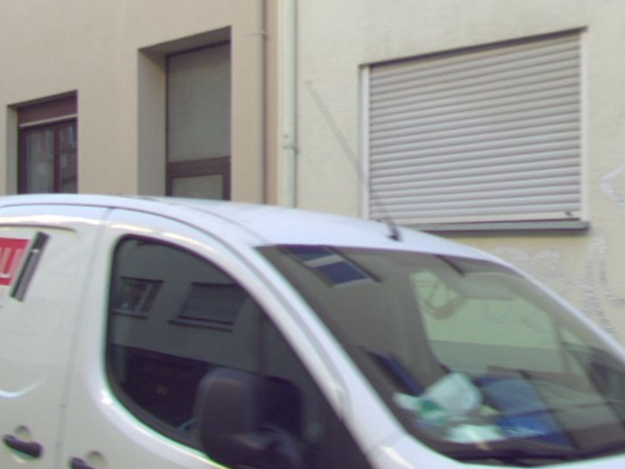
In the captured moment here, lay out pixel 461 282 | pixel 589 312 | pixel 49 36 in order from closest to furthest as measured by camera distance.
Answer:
pixel 461 282 < pixel 589 312 < pixel 49 36

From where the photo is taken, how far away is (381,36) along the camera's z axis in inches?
292

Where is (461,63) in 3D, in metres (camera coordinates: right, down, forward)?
(1.13, -1.25, 6.95)

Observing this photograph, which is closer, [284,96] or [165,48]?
[284,96]

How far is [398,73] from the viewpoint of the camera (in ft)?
24.1

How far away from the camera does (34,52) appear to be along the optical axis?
11.3 meters

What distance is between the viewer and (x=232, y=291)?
11.1 ft

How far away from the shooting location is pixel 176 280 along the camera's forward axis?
3.13m

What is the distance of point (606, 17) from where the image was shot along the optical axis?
6.03 meters

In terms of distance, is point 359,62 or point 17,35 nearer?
point 359,62

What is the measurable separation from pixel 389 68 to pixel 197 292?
4840mm

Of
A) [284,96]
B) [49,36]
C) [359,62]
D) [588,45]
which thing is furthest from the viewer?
[49,36]

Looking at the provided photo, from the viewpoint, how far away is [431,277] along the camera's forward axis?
271cm

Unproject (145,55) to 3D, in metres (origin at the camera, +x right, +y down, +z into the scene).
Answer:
(-1.71, -1.81, 9.86)

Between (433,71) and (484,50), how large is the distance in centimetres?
51

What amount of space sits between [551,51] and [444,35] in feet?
2.99

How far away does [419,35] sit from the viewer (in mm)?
7134

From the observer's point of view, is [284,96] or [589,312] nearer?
[589,312]

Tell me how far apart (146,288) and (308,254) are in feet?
2.18

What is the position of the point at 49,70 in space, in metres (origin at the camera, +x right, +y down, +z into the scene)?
(-3.03, -1.86, 11.11)

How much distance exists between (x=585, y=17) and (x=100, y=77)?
5.87 metres

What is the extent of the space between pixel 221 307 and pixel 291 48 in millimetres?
4965

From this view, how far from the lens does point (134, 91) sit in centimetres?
982
